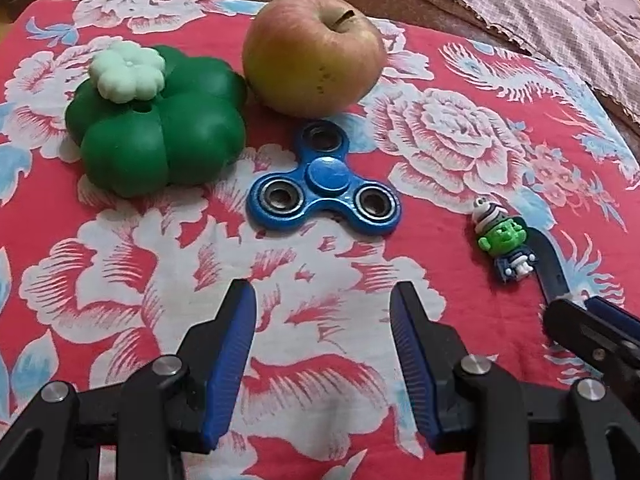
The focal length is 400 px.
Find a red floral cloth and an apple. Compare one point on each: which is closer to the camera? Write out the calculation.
Red floral cloth: at (20, 279), depth: about 12.9 cm
Apple: at (312, 53), depth: about 17.4 cm
Compare the depths: 12.9 < 17.4
Answer: red floral cloth
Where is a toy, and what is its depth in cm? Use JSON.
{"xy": [177, 137], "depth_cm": 16.3}
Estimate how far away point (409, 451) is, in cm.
12.9
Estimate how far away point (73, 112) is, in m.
0.159
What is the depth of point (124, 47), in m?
0.163
